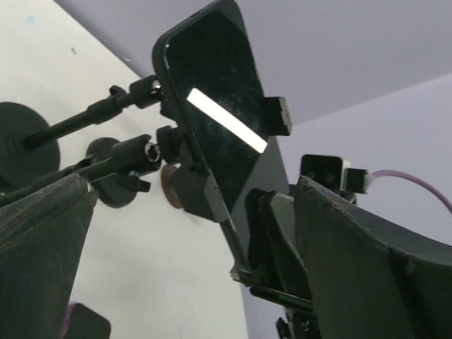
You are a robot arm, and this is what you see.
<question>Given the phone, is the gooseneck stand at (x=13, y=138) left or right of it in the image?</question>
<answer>left</answer>
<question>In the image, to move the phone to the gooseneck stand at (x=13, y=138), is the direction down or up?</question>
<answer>down</answer>
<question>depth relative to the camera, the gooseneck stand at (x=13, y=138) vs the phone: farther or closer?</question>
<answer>farther</answer>
